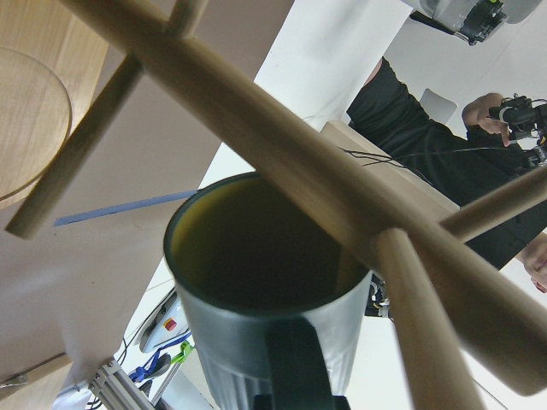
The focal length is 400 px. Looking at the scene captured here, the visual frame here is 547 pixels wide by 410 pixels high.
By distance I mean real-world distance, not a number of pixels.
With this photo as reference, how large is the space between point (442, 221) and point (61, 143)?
28.4cm

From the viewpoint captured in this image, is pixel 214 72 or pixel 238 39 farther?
pixel 238 39

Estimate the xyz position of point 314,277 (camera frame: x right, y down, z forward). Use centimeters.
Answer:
(2.0, 3.3, 19.0)

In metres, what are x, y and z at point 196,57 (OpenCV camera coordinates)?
(-0.029, -0.055, 0.146)

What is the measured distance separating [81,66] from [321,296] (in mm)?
221

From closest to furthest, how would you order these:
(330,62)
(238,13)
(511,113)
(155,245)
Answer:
(238,13), (155,245), (330,62), (511,113)

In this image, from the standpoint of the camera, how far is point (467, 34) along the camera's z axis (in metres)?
0.680

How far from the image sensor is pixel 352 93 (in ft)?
3.455

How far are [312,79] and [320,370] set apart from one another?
776mm

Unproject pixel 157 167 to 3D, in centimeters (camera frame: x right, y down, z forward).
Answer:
(-12.4, -4.2, 42.3)

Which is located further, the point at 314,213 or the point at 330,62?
the point at 330,62

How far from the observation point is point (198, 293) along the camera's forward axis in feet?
0.406

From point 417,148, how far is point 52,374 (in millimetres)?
1218

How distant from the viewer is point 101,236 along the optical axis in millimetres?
426

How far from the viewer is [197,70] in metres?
0.144

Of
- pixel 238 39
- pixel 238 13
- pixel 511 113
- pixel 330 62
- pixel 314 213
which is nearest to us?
pixel 314 213

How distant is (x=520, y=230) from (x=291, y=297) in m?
0.849

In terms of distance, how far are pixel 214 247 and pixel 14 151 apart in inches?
7.45

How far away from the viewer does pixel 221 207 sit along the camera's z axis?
0.575 ft

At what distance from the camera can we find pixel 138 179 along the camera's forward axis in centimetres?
41.2

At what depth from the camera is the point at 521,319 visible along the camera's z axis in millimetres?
106

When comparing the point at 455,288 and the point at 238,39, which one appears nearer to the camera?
the point at 455,288

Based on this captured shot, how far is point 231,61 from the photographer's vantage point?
39.8 centimetres
